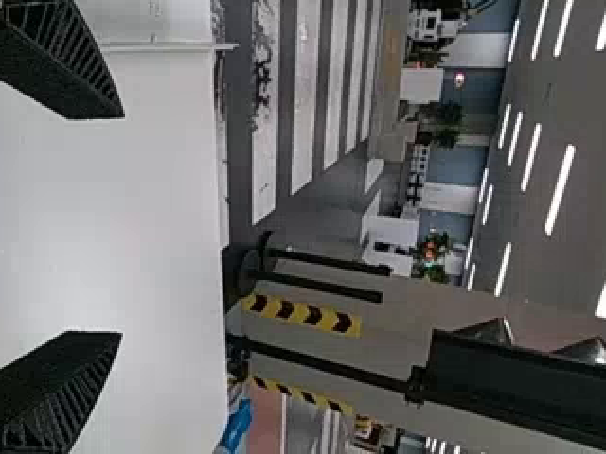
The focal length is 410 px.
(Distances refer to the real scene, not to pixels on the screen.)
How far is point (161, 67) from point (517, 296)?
762.6cm

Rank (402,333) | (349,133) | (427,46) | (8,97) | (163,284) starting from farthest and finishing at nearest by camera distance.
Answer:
(427,46) → (349,133) → (402,333) → (163,284) → (8,97)

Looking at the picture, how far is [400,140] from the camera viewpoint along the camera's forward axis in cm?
665.5

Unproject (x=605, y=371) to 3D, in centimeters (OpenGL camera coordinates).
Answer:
(107.3, -51.8, -155.0)

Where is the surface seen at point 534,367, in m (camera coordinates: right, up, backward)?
(0.862, -0.528, -1.601)

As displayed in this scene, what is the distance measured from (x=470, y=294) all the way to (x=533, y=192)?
17.239 ft

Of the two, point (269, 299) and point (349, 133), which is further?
point (349, 133)

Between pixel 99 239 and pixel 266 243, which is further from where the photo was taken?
pixel 266 243

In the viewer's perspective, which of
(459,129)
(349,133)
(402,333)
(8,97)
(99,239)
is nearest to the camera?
(8,97)

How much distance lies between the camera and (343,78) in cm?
436.6

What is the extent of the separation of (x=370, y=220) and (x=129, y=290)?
7235 millimetres

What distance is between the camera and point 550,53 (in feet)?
25.83

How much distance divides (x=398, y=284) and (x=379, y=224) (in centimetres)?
478.3

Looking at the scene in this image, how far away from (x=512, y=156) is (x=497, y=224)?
1628 millimetres

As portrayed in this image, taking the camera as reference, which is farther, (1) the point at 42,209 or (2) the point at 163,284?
(2) the point at 163,284

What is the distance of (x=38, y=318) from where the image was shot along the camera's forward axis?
387 mm

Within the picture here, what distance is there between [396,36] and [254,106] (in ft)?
16.71

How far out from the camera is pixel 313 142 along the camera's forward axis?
12.192 feet

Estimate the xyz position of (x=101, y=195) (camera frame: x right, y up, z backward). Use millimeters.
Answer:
(-224, 35, -439)

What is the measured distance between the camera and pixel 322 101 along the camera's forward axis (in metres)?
3.80

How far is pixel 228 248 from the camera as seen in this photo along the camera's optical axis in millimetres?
2439

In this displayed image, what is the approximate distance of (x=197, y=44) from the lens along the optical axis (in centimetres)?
51.5

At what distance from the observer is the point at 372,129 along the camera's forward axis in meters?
6.53
